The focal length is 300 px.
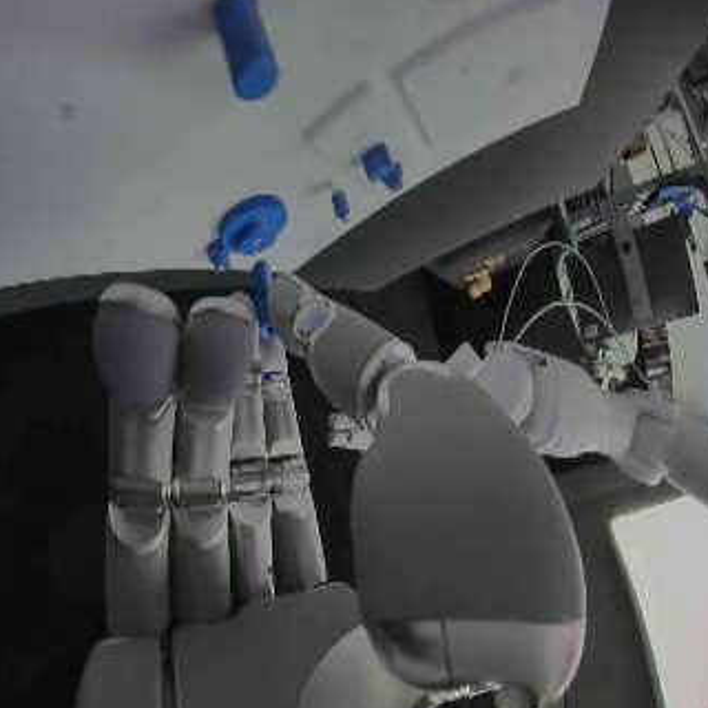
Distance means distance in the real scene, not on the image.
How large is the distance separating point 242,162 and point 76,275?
5.71 inches

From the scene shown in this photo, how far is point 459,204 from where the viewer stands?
423 mm

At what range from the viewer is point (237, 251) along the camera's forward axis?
0.246 meters

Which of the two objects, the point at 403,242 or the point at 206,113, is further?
the point at 403,242

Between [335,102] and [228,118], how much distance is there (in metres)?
0.064

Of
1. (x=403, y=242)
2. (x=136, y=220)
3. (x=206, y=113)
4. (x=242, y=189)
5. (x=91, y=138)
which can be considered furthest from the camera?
(x=403, y=242)

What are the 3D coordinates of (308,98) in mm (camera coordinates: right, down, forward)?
(-23, -120, 154)

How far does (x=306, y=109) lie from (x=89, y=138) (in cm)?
11.8

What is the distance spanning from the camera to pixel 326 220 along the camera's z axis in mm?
319

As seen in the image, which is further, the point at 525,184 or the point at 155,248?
the point at 525,184

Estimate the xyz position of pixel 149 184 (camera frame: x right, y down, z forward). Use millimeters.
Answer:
(-120, -88, 148)

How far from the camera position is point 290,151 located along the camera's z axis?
0.192 metres

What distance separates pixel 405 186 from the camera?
31.2 cm

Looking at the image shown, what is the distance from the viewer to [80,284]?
18.0 centimetres

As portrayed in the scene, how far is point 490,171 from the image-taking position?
0.346 meters

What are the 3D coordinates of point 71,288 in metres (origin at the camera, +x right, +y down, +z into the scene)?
(-0.223, -0.053, 0.175)

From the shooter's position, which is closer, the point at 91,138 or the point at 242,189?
the point at 91,138

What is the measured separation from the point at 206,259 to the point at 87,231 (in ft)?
0.430

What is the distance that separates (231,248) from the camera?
0.244 m

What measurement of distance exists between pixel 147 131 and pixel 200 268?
17.2cm

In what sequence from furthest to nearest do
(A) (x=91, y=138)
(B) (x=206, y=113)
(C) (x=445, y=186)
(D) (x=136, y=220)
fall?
(C) (x=445, y=186) > (D) (x=136, y=220) > (B) (x=206, y=113) > (A) (x=91, y=138)

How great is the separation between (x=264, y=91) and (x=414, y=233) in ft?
1.402

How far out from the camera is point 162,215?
0.179 meters
